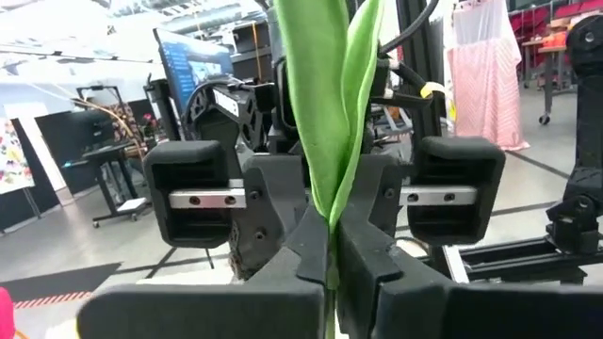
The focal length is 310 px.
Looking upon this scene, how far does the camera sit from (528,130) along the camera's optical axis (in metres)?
3.99

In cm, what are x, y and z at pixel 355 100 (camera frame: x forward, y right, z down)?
(9.9, 1.7, -2.3)

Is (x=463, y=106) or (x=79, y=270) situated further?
(x=463, y=106)

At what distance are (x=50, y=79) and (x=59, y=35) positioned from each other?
2.309 feet

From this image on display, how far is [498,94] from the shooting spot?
331.8 cm

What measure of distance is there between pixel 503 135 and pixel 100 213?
18.241 feet

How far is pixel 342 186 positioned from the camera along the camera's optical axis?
9.6 centimetres

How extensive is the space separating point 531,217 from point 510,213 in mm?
142

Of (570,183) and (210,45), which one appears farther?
(210,45)

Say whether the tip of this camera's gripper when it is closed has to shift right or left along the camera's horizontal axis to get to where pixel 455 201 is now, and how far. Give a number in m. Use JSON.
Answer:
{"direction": "right", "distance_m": 0.072}

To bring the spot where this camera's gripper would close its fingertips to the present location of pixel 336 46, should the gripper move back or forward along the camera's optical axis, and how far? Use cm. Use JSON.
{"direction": "back", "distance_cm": 2.2}

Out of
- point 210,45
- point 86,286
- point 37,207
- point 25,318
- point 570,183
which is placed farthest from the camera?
point 37,207

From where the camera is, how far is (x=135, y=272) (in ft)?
8.78

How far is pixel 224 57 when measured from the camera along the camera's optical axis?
1.59 metres

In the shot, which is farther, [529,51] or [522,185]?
[529,51]

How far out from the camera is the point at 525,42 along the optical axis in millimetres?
4852

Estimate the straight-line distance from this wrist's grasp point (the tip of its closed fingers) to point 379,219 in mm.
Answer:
48

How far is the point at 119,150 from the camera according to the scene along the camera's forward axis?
389.8 cm

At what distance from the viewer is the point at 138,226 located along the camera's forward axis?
3764 millimetres

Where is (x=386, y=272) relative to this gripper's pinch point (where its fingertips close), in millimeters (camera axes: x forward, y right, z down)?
(-47, 7, 1)

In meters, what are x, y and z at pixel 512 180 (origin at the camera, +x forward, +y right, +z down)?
(2.785, 1.913, 0.071)

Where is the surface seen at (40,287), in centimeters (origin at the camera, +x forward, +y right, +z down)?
(275.5, -240.6, 105.0)

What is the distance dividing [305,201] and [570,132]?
474.5 cm

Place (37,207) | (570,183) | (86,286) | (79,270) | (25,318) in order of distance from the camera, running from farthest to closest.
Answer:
(37,207) → (79,270) → (86,286) → (25,318) → (570,183)

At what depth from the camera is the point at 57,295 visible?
2561 mm

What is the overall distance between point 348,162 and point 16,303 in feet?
12.02

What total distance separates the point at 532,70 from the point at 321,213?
6507 mm
